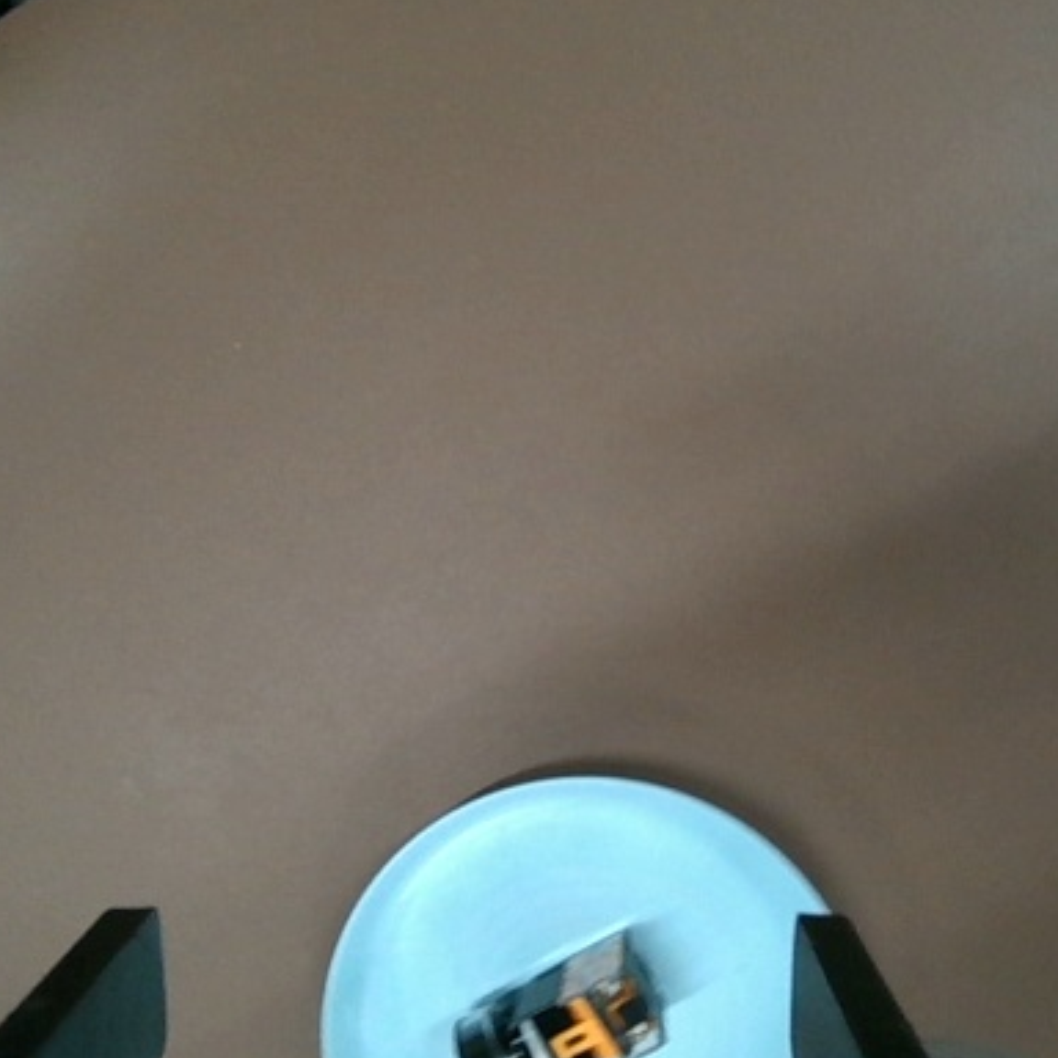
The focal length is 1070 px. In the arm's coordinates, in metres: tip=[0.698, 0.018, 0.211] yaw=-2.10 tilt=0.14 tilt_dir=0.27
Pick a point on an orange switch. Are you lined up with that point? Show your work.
Orange switch: at (560, 1034)
Going straight down, the gripper lands at: (579, 748)
Error right in the picture ≈ -0.005 m
Error up in the picture ≈ -0.088 m
Picture right, in the arm's axes = (cos(yaw), sin(yaw)) = (cos(-2.10), sin(-2.10)) = (-0.505, -0.863)
Picture up, in the arm's axes = (-sin(yaw), cos(yaw)) = (0.863, -0.505)
Move = error right × picture right + error up × picture up = -0.005 × (-0.505, -0.863) + (-0.088) × (0.863, -0.505) = (-0.073, 0.049) m
Target = tip + move = (0.698, 0.018) + (-0.073, 0.049) = (0.625, 0.067) m
Distance to move = √((-0.073)² + 0.049²) = 0.088 m
Lined up (within 0.02 m)? 0.088 ≥ 0.02, so no
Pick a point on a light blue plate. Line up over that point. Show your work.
Light blue plate: at (483, 902)
Going straight down, the gripper lands at: (579, 748)
Error right in the picture ≈ -0.034 m
Error up in the picture ≈ -0.052 m
Picture right, in the arm's axes = (cos(yaw), sin(yaw)) = (cos(-2.10), sin(-2.10)) = (-0.505, -0.863)
Picture up, in the arm's axes = (-sin(yaw), cos(yaw)) = (0.863, -0.505)
Move = error right × picture right + error up × picture up = -0.034 × (-0.505, -0.863) + (-0.052) × (0.863, -0.505) = (-0.028, 0.056) m
Target = tip + move = (0.698, 0.018) + (-0.028, 0.056) = (0.670, 0.074) m
Distance to move = √((-0.028)² + 0.056²) = 0.063 m
Lined up before the move (within 0.02 m)? 0.063 ≥ 0.02, so no
